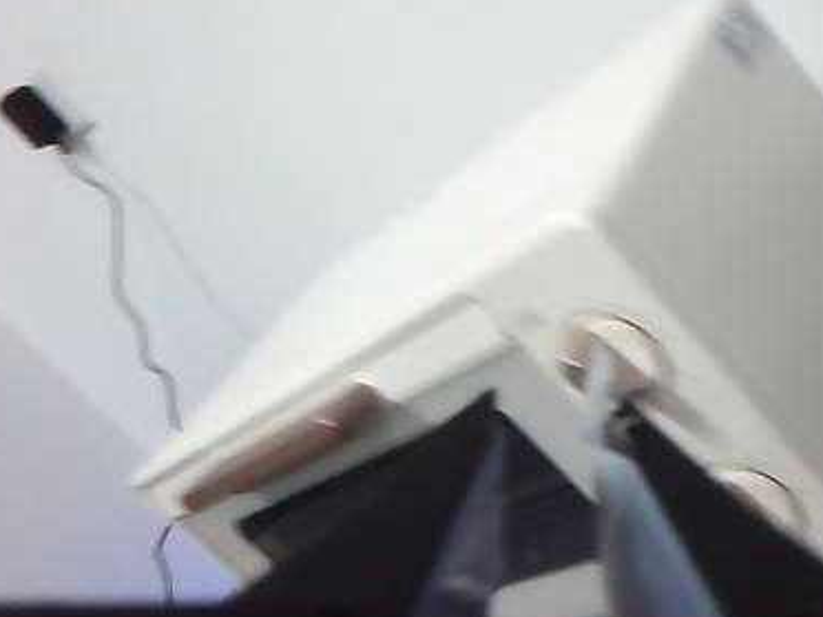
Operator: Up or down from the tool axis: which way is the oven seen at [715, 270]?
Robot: down
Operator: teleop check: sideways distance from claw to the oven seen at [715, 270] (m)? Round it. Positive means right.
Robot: 0.06
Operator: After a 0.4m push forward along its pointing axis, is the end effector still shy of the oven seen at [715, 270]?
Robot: Nope
